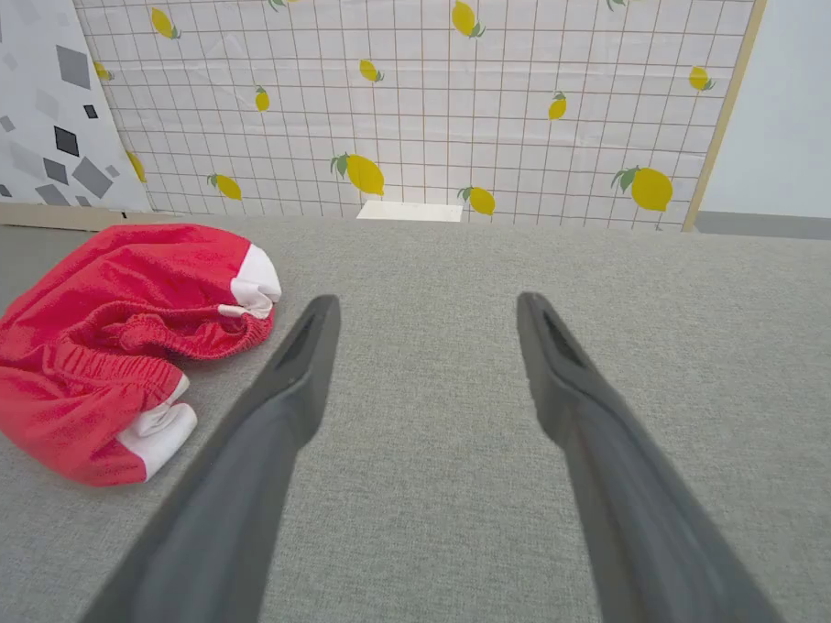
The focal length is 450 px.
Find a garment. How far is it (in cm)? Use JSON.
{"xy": [166, 291], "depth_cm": 27.9}
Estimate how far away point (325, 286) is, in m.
0.34
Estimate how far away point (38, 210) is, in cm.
106.5
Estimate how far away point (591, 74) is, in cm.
71.0
